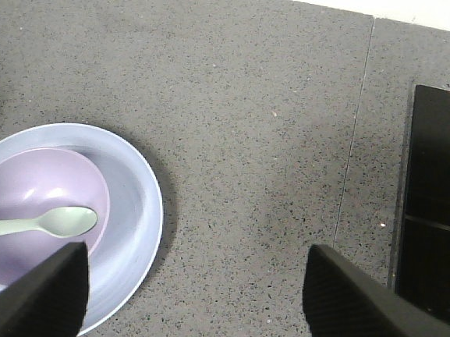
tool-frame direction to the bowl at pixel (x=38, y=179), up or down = down
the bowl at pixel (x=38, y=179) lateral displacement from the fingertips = 17.2 cm to the left
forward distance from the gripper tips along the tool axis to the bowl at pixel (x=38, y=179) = 28.5 cm
